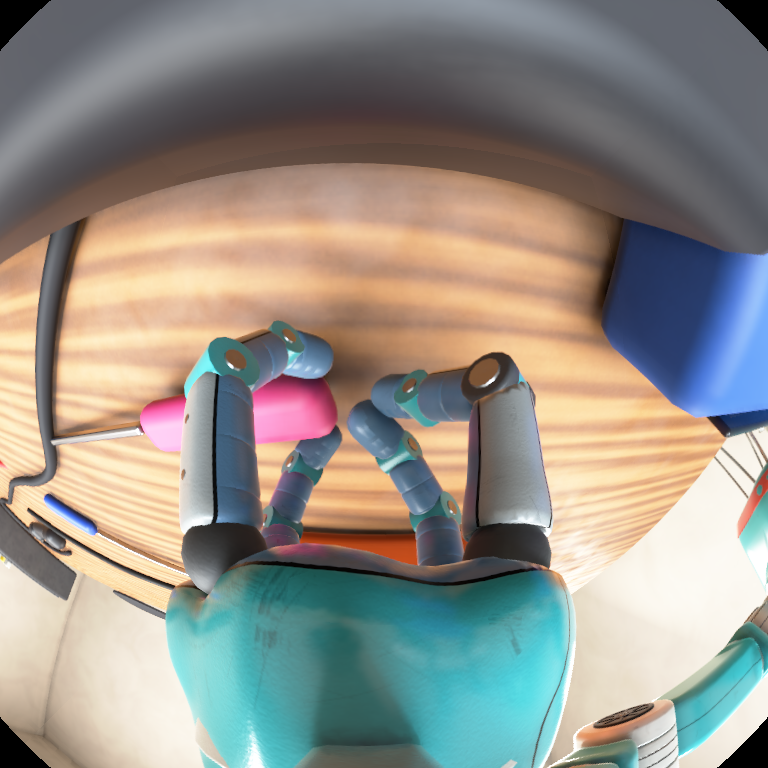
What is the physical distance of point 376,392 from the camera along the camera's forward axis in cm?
10.7

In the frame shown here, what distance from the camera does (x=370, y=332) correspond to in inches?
5.12

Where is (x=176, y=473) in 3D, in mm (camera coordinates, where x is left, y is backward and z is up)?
(154, -185, -66)

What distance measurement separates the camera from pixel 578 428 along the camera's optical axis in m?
0.170

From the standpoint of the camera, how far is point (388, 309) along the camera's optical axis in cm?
12.4

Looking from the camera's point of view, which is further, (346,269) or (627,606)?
(627,606)

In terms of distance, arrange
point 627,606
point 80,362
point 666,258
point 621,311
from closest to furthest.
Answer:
point 666,258 < point 621,311 < point 80,362 < point 627,606

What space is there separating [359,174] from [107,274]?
13.2 centimetres

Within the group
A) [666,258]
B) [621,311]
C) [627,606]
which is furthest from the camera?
[627,606]

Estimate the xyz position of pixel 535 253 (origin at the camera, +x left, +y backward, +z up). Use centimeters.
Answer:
(-6.4, -11.0, 5.5)

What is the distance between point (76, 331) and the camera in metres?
0.117

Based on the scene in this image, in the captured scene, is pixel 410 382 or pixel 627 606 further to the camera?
pixel 627 606

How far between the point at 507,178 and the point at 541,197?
0.124 ft

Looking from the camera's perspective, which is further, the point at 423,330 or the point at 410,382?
the point at 423,330

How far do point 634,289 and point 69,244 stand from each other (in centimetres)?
25.7

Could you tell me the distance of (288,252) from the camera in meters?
0.109

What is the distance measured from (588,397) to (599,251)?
87 mm

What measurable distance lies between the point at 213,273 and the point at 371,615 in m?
0.132

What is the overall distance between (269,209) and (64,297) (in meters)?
0.145

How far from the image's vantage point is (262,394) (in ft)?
0.360

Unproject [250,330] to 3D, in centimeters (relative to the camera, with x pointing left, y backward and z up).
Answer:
(6.0, -12.7, 2.4)

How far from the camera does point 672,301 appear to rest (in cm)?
7.1

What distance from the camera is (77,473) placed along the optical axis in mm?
198
